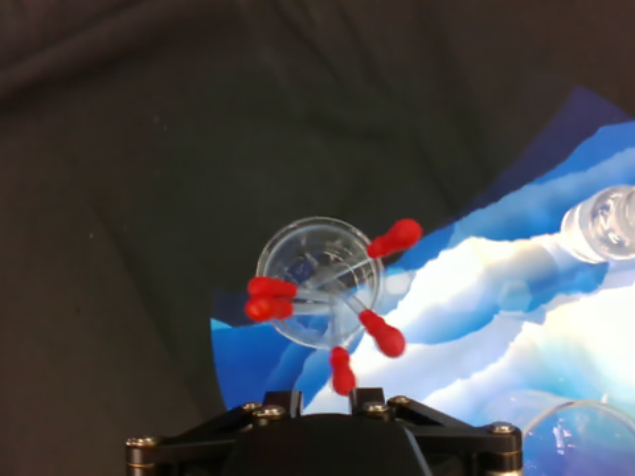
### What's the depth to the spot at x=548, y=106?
roughly 44 centimetres

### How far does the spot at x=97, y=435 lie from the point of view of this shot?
roughly 40 centimetres

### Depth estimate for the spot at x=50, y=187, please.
roughly 43 centimetres

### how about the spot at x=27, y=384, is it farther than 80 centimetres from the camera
no

